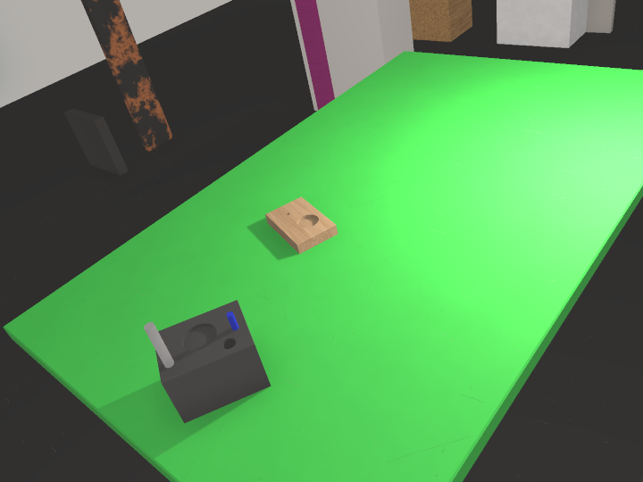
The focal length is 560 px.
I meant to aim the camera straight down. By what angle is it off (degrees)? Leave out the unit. 54
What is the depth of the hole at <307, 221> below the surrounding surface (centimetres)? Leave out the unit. 0.6
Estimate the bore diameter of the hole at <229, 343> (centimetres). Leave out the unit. 1.6
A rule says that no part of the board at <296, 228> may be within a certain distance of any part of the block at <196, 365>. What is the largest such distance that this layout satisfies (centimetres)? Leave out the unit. 17.4
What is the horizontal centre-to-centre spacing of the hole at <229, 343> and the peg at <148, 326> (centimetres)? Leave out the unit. 6.8
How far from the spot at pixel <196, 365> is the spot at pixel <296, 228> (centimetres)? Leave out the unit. 32.1
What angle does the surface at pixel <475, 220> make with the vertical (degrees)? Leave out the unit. 90
